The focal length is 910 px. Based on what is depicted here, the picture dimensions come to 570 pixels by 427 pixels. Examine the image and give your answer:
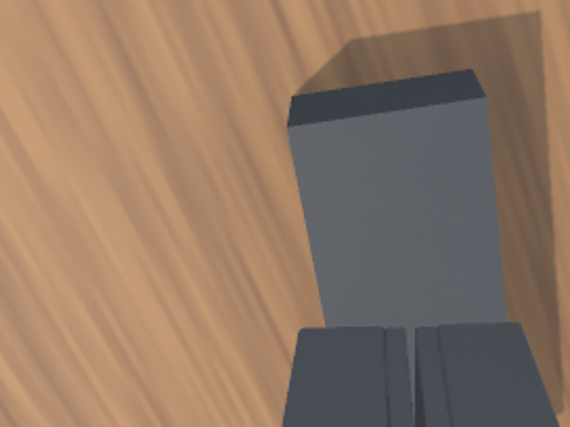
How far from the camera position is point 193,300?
200 millimetres

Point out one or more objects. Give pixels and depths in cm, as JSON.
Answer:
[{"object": "block", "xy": [401, 204], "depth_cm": 16.7}]

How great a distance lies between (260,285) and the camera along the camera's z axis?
197mm

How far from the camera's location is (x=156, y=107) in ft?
0.60

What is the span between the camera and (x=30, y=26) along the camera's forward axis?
17.8cm

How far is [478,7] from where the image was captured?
0.562 feet
